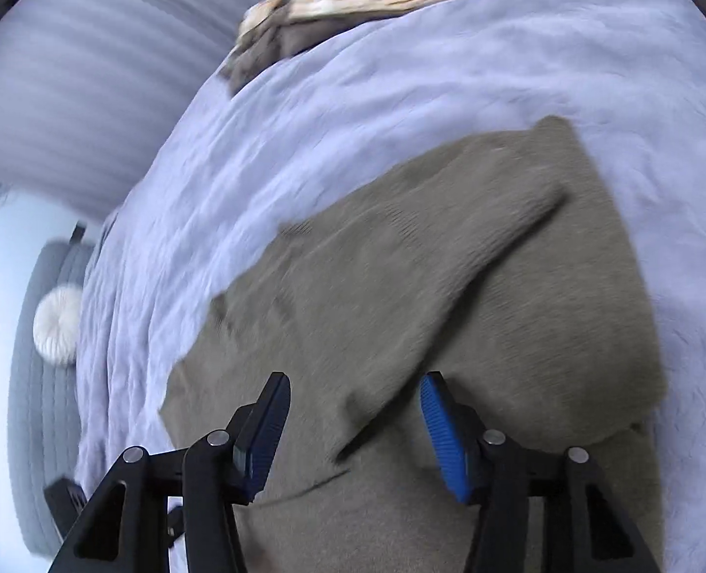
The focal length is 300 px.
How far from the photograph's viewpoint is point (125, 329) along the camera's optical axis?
0.606 m

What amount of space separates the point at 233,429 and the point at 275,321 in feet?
0.499

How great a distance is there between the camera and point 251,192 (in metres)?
0.310

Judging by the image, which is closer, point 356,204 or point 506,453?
point 506,453

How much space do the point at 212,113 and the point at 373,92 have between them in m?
0.600

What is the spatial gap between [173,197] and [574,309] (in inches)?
27.08

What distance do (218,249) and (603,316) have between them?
1.189ft

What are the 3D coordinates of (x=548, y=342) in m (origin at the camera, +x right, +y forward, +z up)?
(0.085, 0.111, -0.023)

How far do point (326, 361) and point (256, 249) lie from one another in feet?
0.462

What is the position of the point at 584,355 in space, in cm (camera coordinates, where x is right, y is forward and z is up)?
(9.8, 9.9, -2.8)

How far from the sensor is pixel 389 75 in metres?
0.219

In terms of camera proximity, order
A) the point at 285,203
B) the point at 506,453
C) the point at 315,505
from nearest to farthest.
1. the point at 506,453
2. the point at 315,505
3. the point at 285,203

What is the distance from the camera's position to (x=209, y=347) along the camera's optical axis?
293 millimetres

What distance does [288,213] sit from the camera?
24.6 centimetres

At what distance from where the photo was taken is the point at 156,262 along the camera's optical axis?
53.3 cm

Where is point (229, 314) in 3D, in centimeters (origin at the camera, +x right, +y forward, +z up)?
(-12.0, 27.9, -2.6)

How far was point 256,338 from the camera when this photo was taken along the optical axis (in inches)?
9.50

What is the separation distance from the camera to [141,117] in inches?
45.68

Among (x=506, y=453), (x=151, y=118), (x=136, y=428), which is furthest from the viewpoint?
(x=151, y=118)

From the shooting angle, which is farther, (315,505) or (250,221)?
(250,221)

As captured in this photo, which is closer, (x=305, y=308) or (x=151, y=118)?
(x=305, y=308)

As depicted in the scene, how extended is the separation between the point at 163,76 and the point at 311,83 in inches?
56.18

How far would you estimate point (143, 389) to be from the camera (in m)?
0.477
